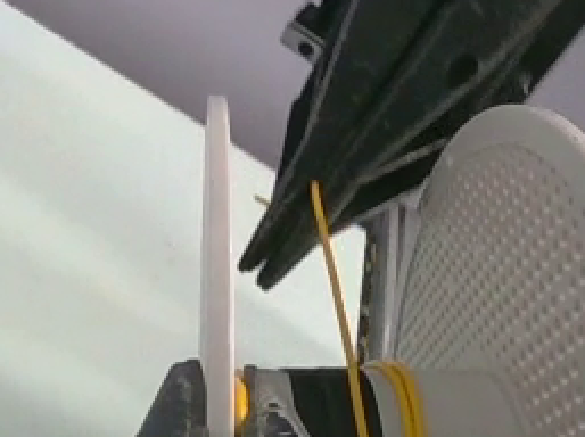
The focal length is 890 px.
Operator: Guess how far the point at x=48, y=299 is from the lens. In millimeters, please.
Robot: approximately 559 mm
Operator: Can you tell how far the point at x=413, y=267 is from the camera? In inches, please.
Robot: approximately 9.8 in
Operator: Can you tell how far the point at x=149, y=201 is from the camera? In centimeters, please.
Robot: approximately 68.5 cm
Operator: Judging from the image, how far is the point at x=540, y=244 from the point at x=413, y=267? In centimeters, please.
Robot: approximately 7.8 cm
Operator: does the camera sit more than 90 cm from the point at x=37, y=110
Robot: no
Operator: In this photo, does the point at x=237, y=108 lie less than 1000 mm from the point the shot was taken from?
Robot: yes
